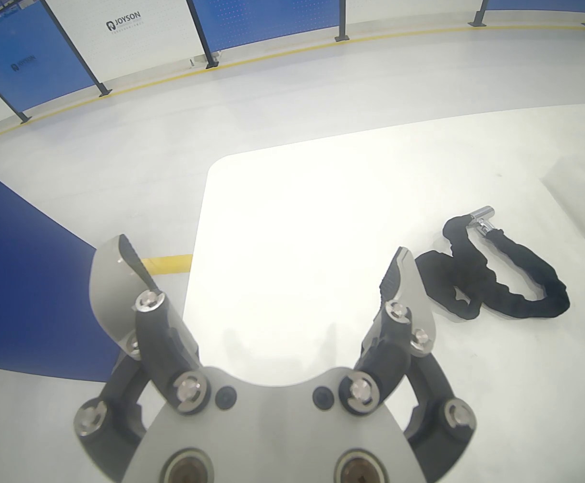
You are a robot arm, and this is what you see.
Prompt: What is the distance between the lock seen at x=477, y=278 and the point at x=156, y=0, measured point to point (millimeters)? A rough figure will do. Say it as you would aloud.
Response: Three thousand two hundred twenty-two millimetres

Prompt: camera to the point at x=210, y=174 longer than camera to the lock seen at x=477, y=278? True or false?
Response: True

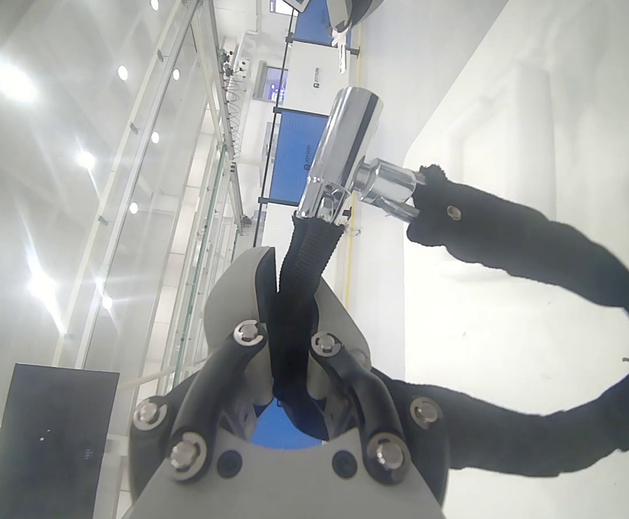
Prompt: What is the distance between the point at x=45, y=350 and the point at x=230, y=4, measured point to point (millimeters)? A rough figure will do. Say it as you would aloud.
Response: Seven thousand one hundred eighty-one millimetres

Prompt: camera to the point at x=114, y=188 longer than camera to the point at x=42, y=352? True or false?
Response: True

